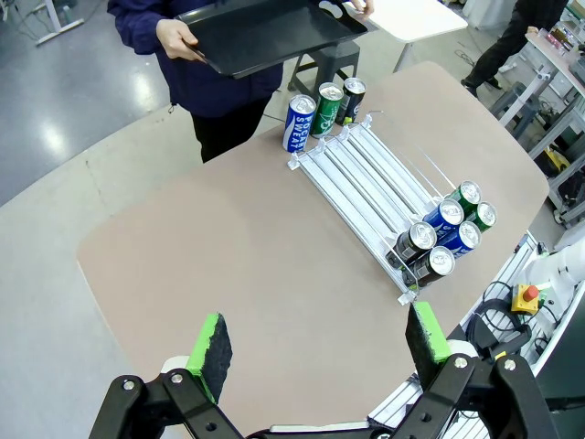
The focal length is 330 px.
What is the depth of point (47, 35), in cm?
194.0
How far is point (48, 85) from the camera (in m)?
1.778
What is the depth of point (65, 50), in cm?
194.0
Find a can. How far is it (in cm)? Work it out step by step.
Location: (302, 105)
Endpoints: (286, 121), (310, 126)
Apparent size = sqrt((310 - 286)^2 + (126 - 121)^2) = 25 px
Physical size ≈ 4.8 cm
Depth = focal length * physical size / apparent size = 330 * 4.8 / 25 = 63.4 cm
